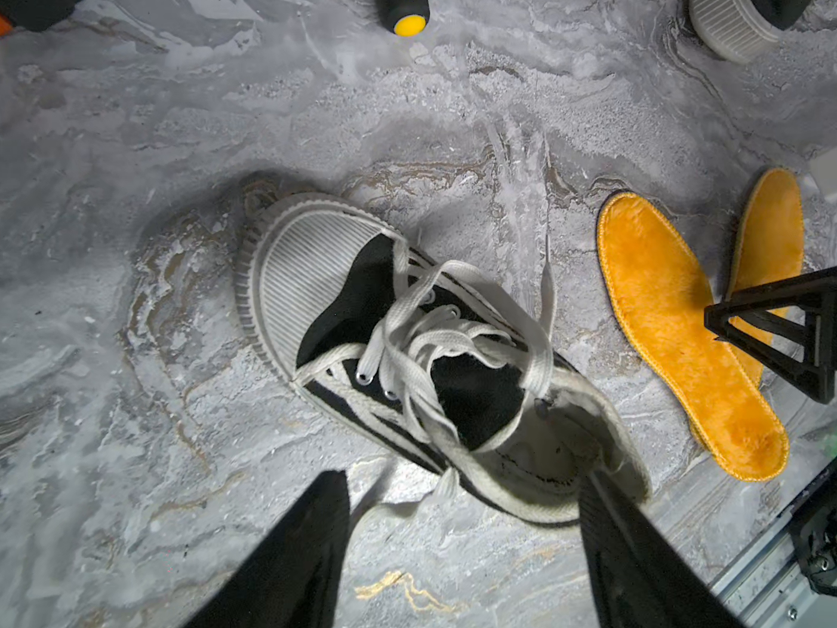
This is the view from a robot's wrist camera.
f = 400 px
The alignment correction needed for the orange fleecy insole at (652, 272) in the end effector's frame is 139 millimetres to the right and 49 millimetres down.
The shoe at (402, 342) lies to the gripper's left.
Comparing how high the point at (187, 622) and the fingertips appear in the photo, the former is lower.
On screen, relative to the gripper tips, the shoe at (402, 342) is higher.
